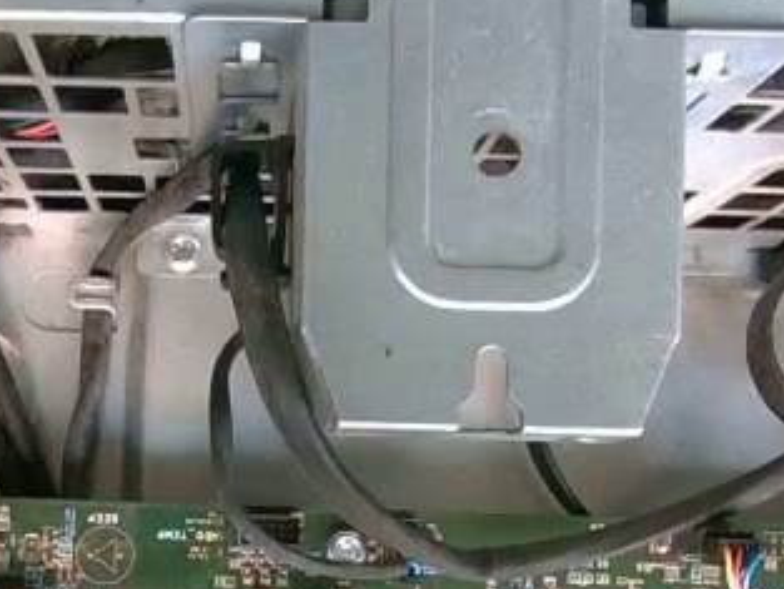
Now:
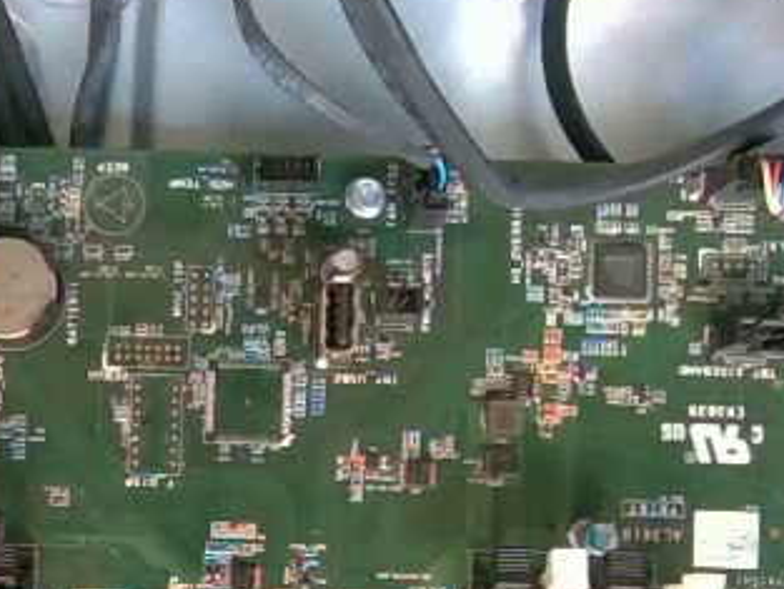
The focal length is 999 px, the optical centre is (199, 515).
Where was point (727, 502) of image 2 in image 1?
out of view
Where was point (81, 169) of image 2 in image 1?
[72, 520]
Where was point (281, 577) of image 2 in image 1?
out of view
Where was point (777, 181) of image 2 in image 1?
[739, 569]
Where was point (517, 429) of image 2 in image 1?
out of view
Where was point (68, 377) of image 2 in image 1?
out of view
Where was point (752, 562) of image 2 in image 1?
out of view
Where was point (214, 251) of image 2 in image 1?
out of view
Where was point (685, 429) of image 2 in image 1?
out of view
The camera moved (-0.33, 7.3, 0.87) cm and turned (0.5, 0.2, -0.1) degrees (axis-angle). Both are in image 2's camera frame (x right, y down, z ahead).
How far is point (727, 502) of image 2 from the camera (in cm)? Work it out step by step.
In image 1: out of view, so can't triangulate
Estimated depth ≈ 19.8 cm
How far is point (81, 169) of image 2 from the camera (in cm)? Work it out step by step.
In image 1: (72, 520)
Lens distortion: small
Without the rotation = (72, 520) rotated by (-0.5, -0.2, 0.1) degrees = (68, 528)
Shift in y = 528 - 169 = 359 px
Pixels from centre = 528 - 515 = 13 px
Depth = (focal length * move down - pixels from centre * move ahead) / shift = (999 * 7.3 - 13 * 0.87) / 359 = (7292.7 - 11.31) / 359 = 7281.39 / 359 = 20.3 cm
